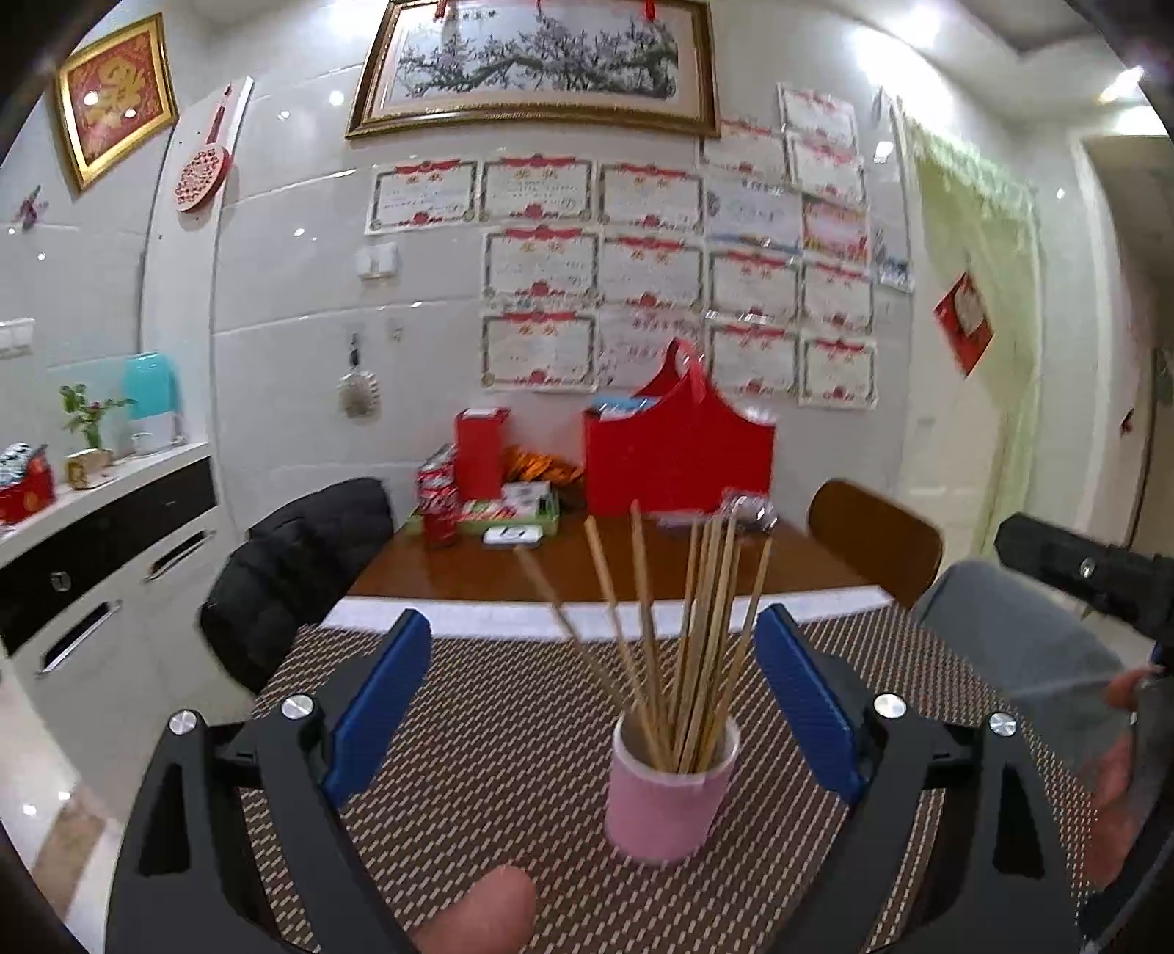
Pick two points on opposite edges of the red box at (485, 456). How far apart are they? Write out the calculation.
Real size ≈ 10.8 cm
Edge pixels: (454, 456), (505, 456)
Size in pixels = 505 − 454 = 51 px
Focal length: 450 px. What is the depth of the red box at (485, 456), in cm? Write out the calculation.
Distance from the camera = focal length × real size / size in pixels = 450 × 10.8 / 51 = 95.3 cm
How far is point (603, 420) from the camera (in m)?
0.889
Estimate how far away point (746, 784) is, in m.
0.311
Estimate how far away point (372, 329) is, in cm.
96.2
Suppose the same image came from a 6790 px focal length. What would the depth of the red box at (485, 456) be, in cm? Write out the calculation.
Distance from the camera = focal length × real size / size in pixels = 6790 × 10.8 / 51 = 1437.9 cm
